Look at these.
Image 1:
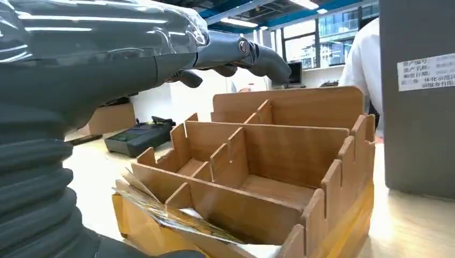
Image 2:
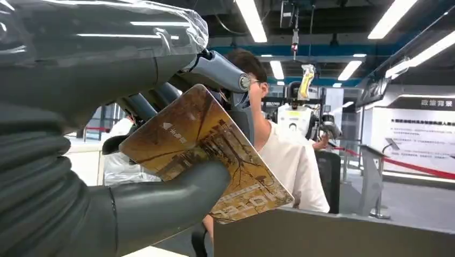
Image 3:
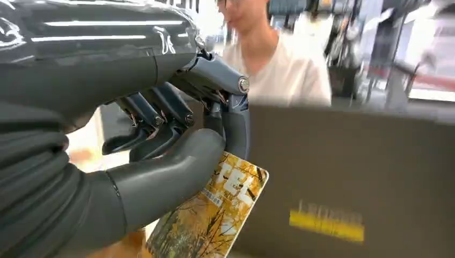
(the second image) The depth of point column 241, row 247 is 26 centimeters.
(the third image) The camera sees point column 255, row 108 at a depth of 21 centimeters.
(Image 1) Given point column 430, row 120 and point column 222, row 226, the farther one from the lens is point column 430, row 120.
